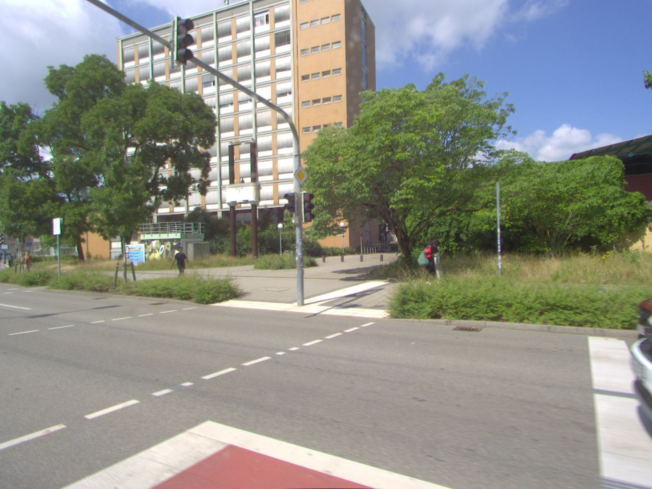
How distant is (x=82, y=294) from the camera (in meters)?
17.0

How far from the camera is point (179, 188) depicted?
41483mm

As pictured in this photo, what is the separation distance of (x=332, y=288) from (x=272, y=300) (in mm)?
2853

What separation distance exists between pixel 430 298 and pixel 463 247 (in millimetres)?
18438

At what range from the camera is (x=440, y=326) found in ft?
27.1

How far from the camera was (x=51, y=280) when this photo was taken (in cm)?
1966

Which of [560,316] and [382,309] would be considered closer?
[560,316]

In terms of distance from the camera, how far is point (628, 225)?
22.5 m

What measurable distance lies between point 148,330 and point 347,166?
355 inches

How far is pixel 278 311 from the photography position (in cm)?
1089

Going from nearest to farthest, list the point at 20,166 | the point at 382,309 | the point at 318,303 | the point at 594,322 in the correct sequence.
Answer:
the point at 594,322 → the point at 382,309 → the point at 318,303 → the point at 20,166

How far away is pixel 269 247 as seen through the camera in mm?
39413

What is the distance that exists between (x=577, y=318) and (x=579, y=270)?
7.46 metres

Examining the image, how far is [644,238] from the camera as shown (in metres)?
22.5

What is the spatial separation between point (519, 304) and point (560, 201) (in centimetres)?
1512

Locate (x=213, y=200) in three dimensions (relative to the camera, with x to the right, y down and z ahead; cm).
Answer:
(-1826, -687, 6530)

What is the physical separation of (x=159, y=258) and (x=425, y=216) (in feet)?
67.9

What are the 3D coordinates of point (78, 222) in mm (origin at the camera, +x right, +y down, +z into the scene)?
(-22055, -1901, 35919)

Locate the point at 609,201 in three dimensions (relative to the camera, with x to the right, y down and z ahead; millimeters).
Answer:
(13320, -1927, 18713)

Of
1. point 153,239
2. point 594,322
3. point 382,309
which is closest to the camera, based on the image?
point 594,322

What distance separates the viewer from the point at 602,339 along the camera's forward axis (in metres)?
6.83

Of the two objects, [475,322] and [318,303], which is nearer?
[475,322]

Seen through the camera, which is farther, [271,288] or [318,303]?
[271,288]
